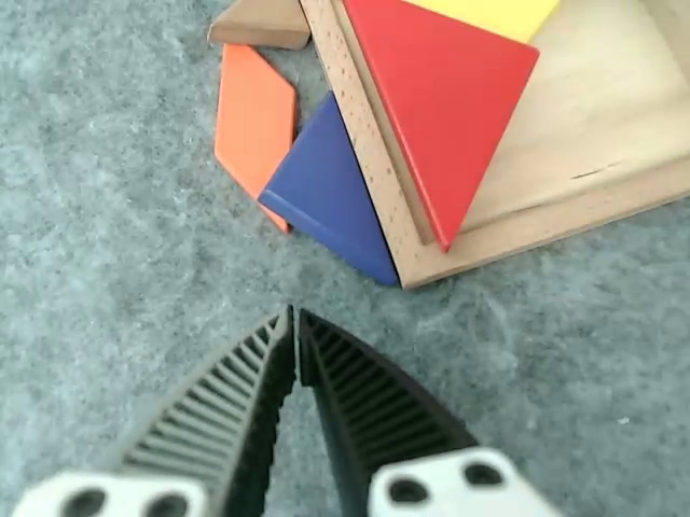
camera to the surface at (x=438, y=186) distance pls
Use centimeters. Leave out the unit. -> 13.0
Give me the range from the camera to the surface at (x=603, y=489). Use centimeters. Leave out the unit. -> 12.9
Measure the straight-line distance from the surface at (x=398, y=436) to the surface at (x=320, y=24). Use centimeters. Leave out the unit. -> 11.7
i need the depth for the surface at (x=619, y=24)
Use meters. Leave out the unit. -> 0.146
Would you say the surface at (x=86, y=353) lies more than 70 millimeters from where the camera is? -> Yep.
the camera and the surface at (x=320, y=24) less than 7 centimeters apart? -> Nope.
